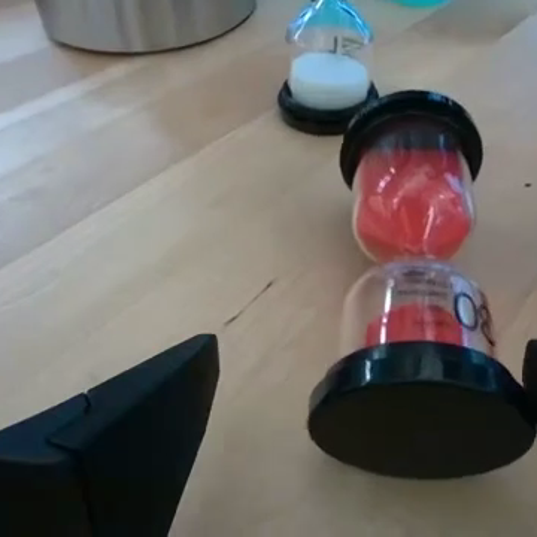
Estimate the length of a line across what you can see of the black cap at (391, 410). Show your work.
Real size ≈ 4.1 cm
Endpoints: (311, 410), (527, 410)
Size in the image = 527 − 311 = 216 px
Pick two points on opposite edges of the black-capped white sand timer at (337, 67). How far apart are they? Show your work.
Real size ≈ 3.3 cm
Endpoints: (291, 67), (369, 67)
Size in the image = 369 − 291 = 78 px
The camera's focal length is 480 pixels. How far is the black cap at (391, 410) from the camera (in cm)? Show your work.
Distance = focal length × real size / size in the image = 480 × 4.1 / 216 = 9.1 cm
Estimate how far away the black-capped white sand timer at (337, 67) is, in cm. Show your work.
Distance = focal length × real size / size in the image = 480 × 3.3 / 78 = 20.3 cm
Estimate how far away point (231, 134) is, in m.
0.212
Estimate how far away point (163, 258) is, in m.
0.163
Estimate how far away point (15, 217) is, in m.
0.177
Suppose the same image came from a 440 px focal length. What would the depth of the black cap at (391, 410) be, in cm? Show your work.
Distance = focal length × real size / size in the image = 440 × 4.1 / 216 = 8.4 cm
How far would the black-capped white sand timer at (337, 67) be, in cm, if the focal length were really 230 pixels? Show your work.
Distance = focal length × real size / size in the image = 230 × 3.3 / 78 = 9.7 cm
